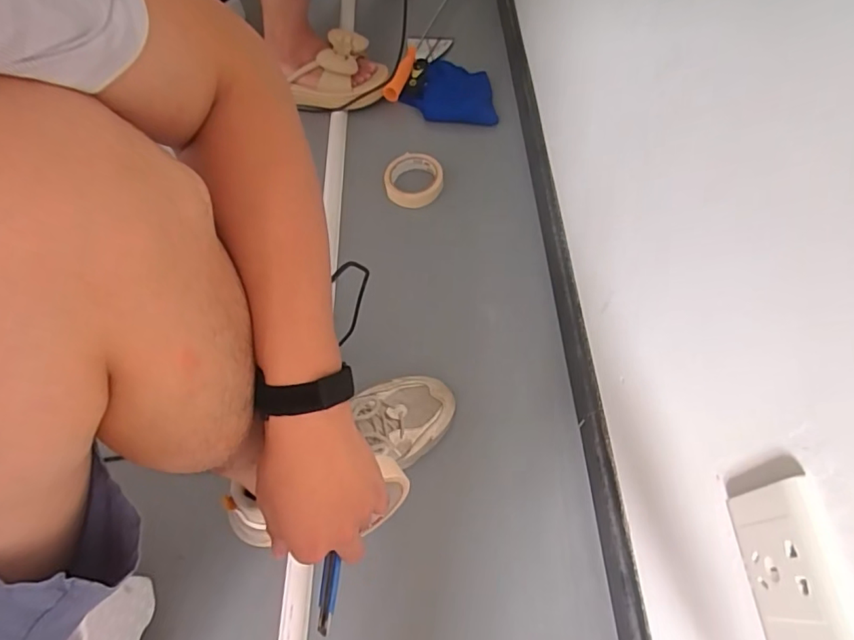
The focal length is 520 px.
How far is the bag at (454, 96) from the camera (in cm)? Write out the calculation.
Opposite edges: (398, 100), (495, 107)
Physical size ≈ 18.4 cm
Apparent size = sqrt((495 - 398)^2 + (107 - 100)^2) = 97 px
Distance = focal length * physical size / apparent size = 520 * 18.4 / 97 = 98.6 cm
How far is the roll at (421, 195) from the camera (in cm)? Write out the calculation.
Opposite edges: (383, 180), (444, 180)
Physical size ≈ 10.4 cm
Apparent size = 444 - 383 = 61 px
Distance = focal length * physical size / apparent size = 520 * 10.4 / 61 = 88.7 cm
